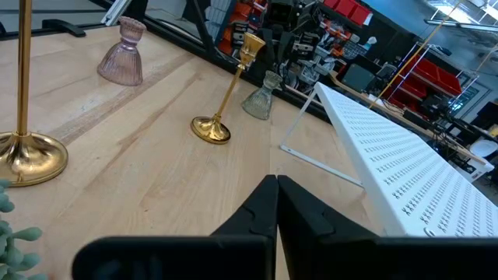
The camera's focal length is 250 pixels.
- To reach the vase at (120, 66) from the image centre, should the gripper move towards or away from the image's left edge?
- towards
- Which side of the frame, right or left, holds the vase?
- left
